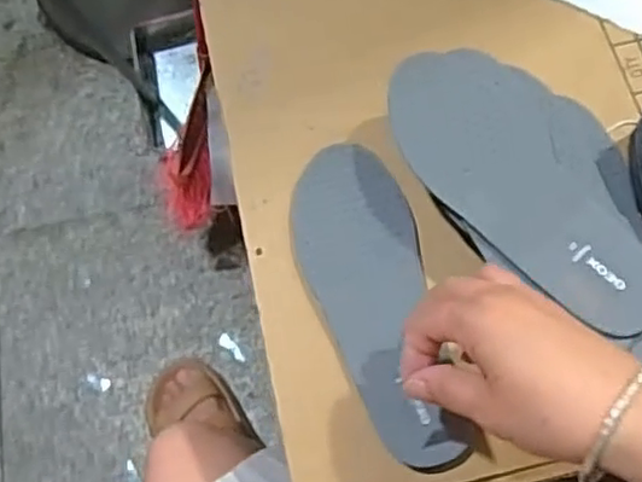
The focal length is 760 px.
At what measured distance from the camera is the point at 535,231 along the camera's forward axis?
420 mm

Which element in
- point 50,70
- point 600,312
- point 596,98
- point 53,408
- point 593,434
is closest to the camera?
point 593,434

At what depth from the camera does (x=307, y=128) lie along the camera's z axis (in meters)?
0.50

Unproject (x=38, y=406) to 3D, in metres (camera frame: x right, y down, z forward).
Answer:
(-0.381, 0.222, 1.029)

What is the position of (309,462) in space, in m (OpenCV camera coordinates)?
(-0.006, 0.124, 0.427)

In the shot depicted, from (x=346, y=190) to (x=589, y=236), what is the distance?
0.15m

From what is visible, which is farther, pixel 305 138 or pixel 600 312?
pixel 305 138

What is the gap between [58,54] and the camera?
4.042 feet

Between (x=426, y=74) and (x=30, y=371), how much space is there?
801mm

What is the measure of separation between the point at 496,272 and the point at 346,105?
18.4 cm

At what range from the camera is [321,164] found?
481mm

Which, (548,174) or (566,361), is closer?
(566,361)

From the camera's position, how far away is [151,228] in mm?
1122

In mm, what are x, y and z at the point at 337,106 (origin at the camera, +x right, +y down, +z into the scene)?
(11, -90, 506)

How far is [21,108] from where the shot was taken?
119.5 cm

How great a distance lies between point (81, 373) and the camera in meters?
1.04

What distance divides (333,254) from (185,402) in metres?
0.55

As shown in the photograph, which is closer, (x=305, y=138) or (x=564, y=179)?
(x=564, y=179)

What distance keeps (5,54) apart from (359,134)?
3.071ft

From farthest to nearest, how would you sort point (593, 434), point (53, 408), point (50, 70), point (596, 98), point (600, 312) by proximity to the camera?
point (50, 70) > point (53, 408) > point (596, 98) > point (600, 312) > point (593, 434)

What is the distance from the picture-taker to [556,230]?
0.42 metres

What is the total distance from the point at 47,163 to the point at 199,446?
73.6 centimetres

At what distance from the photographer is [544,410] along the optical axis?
30.1 centimetres
